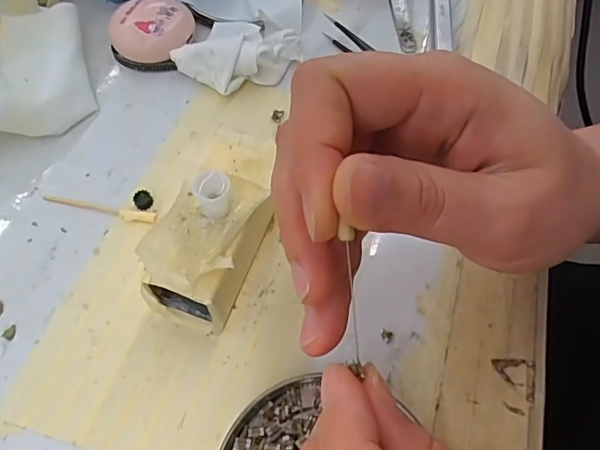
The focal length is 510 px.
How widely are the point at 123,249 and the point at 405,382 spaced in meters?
0.136

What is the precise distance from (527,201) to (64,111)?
233 mm

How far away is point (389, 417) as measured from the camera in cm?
13.5

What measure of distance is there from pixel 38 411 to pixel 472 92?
0.196m

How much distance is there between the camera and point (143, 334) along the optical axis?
0.221 metres

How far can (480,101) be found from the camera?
14.0 cm

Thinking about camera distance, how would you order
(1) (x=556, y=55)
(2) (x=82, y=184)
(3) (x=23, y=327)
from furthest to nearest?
(1) (x=556, y=55) → (2) (x=82, y=184) → (3) (x=23, y=327)

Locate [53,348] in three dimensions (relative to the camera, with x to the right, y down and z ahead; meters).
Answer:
(-0.103, 0.051, 0.218)

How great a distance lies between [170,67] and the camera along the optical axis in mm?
292

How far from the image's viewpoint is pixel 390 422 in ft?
0.442

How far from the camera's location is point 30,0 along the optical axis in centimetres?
28.8

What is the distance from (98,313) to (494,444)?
167 millimetres

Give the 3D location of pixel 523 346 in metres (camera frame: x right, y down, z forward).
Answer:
(0.091, 0.048, 0.216)

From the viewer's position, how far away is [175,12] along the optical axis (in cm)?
28.8

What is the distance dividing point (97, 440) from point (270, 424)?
0.066 metres

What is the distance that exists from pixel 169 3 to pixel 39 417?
22.3cm

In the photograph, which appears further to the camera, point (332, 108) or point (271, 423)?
point (271, 423)

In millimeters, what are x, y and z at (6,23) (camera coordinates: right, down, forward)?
(-165, -114, 278)

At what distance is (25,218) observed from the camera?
24.8 cm

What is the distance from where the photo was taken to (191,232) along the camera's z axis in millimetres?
207

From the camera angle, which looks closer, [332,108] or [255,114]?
[332,108]

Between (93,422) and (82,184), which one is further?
(82,184)

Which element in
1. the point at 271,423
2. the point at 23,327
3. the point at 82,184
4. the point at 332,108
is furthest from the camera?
the point at 82,184
